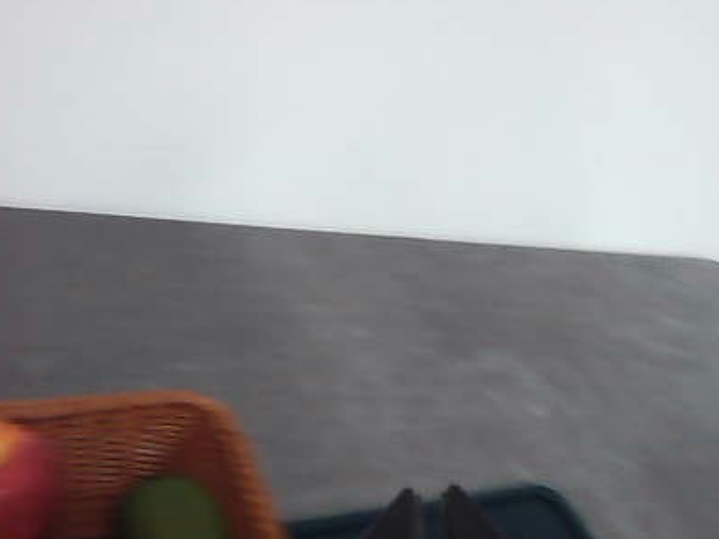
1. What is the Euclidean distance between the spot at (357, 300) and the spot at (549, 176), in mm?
About 305 mm
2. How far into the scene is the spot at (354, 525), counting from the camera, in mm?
About 556 mm
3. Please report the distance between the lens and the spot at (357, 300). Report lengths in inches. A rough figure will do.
About 32 in
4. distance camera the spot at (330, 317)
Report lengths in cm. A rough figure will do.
About 76 cm
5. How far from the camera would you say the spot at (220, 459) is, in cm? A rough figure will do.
About 50 cm
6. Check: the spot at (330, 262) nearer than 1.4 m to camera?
Yes
